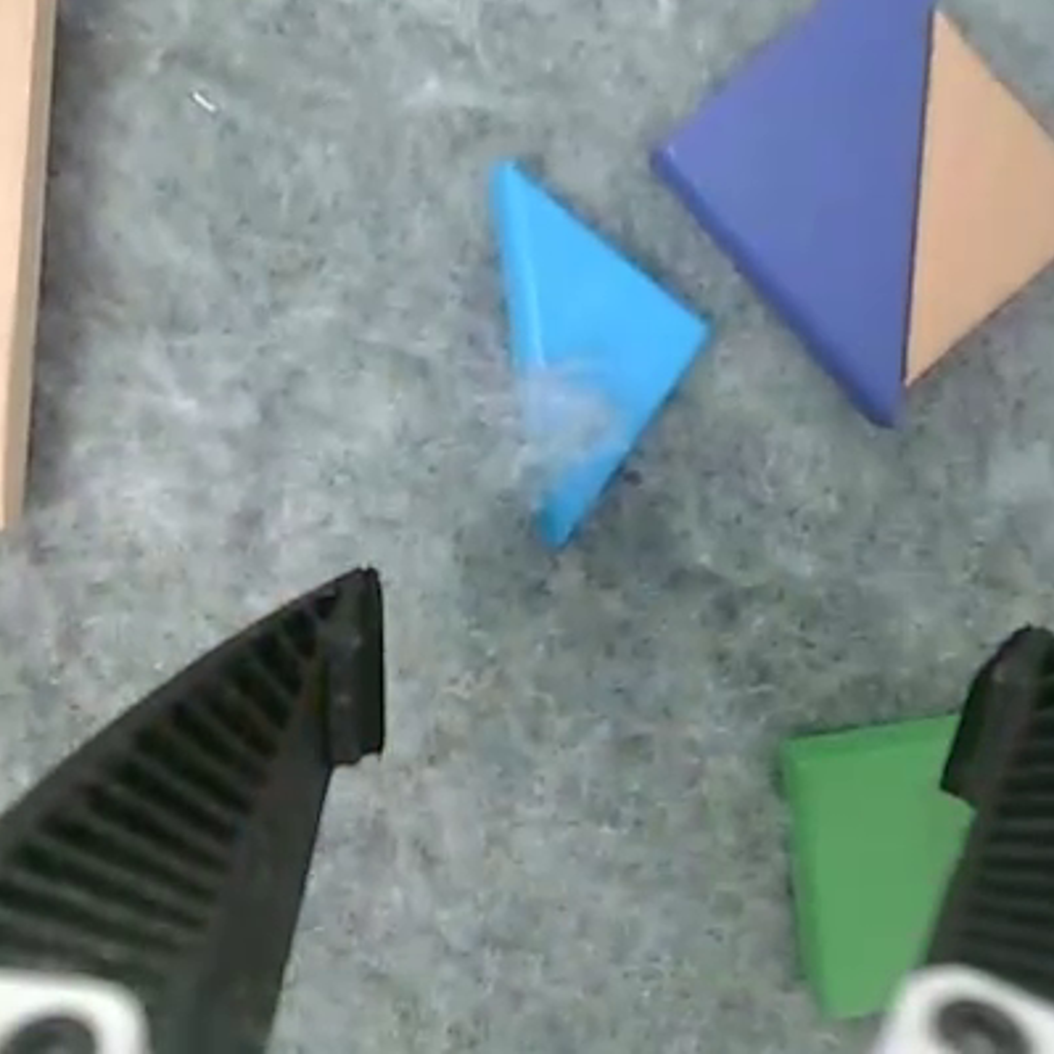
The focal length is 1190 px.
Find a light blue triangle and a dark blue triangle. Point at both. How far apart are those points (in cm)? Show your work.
Light blue triangle: at (587, 342), depth ~ 14.7 cm
Dark blue triangle: at (825, 173), depth ~ 15.0 cm
Offset in the image plane ~ 3.7 cm
Depth offset = 15.0 - 14.7 = 0.3 cm
Distance = sqrt(offset in the image plane**2 + depth offset**2) = sqrt(3.7**2 + 0.3**2) = 3.7 cm
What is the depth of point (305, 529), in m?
0.154
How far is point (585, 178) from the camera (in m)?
0.155
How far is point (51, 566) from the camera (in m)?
0.152
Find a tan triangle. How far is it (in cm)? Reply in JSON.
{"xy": [994, 199], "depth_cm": 15.1}
